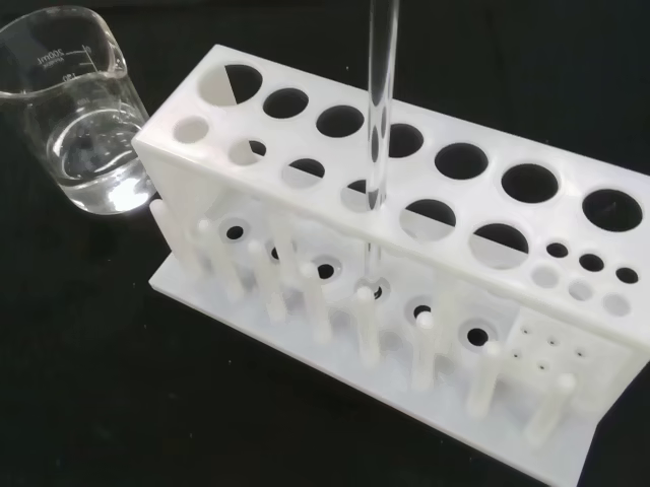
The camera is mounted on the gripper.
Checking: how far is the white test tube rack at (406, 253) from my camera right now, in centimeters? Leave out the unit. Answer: 23.6
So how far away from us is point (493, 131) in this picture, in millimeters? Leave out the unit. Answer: 261
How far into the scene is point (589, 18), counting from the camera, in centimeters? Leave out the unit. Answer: 42.4
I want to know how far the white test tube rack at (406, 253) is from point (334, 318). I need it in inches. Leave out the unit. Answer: 3.5
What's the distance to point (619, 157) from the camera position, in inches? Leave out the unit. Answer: 14.2
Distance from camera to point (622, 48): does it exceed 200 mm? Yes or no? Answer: yes
